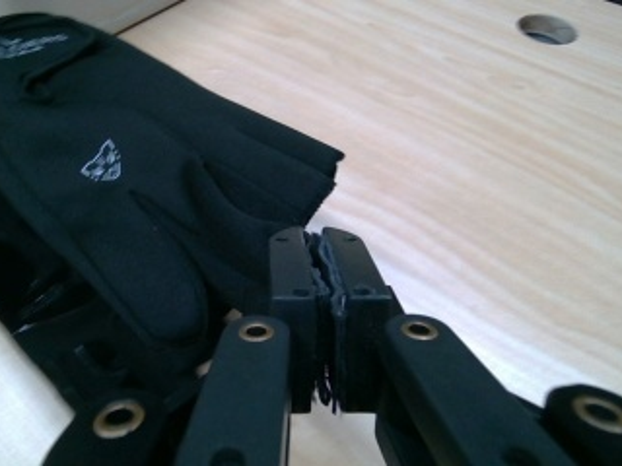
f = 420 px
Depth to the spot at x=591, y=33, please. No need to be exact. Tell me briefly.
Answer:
Depth: 39 centimetres.
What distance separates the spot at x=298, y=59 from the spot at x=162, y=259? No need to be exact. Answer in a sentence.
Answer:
It comes to 25 centimetres.
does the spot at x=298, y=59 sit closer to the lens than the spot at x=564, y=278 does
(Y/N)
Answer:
N
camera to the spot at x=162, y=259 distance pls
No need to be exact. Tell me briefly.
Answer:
Depth: 15 centimetres.
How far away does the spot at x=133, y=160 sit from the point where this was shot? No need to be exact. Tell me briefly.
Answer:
16 centimetres.
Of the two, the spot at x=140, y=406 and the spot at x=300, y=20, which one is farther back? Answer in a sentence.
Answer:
The spot at x=300, y=20 is the farther one.
